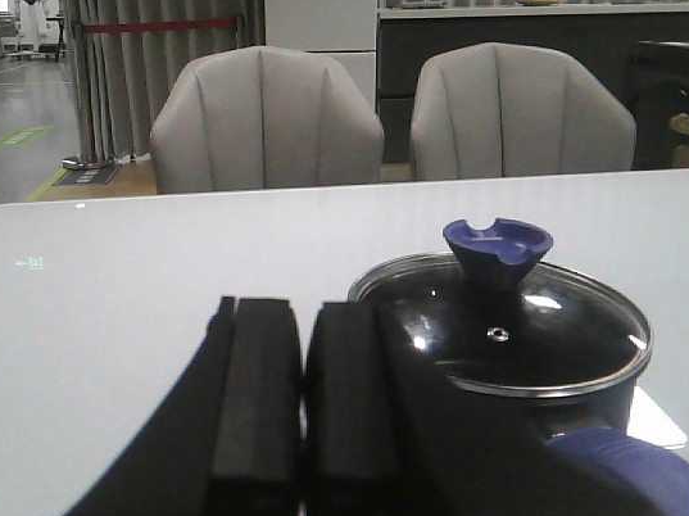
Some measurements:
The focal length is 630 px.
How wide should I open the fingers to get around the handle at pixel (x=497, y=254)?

0.046m

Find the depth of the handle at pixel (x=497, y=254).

0.341m

